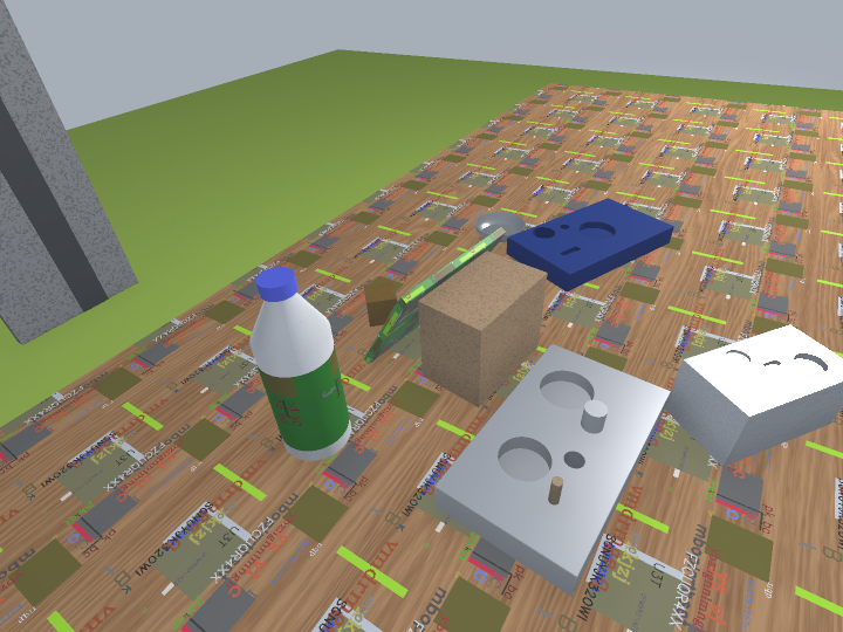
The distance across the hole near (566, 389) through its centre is 2.0 inches.
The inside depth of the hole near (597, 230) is 0.4 inches.
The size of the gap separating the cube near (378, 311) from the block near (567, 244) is 7.9 inches.
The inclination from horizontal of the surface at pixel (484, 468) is 0 degrees.
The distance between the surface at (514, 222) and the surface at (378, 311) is 12.5 inches.
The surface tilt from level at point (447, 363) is 90 degrees.
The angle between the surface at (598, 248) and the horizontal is 0 degrees.
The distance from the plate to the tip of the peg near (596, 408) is 0.9 inches.
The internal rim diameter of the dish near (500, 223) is 3.0 inches.
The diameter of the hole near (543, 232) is 1.3 inches.
